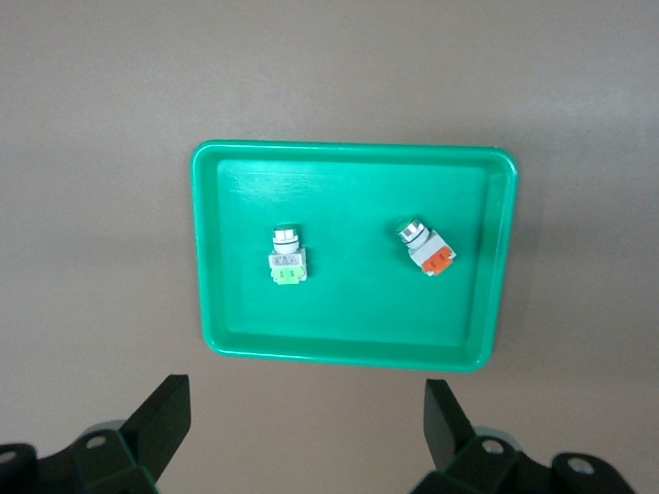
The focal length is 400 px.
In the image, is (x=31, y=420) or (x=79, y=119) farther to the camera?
(x=31, y=420)

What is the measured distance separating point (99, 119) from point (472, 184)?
0.413 metres

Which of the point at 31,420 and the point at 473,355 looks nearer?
the point at 473,355

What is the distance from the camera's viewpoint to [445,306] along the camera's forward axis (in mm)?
466

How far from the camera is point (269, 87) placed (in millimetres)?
414

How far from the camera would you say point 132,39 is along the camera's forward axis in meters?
0.411

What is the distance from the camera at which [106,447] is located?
10.2 cm

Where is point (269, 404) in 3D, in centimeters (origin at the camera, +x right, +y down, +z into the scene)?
(-8.3, 20.2, 52.2)

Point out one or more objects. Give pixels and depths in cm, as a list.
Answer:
- green tray (216, 340): 48.1 cm

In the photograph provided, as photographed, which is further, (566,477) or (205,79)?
(205,79)

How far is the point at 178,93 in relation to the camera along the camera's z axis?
0.422m

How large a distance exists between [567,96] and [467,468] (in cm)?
41.8

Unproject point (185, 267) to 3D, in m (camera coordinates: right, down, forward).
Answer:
(-0.176, 0.019, 0.477)

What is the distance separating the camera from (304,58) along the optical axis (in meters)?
0.404

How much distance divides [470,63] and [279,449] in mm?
523

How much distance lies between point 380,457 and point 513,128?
43.9cm

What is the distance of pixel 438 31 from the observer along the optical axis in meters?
0.388

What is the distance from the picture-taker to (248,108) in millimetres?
422
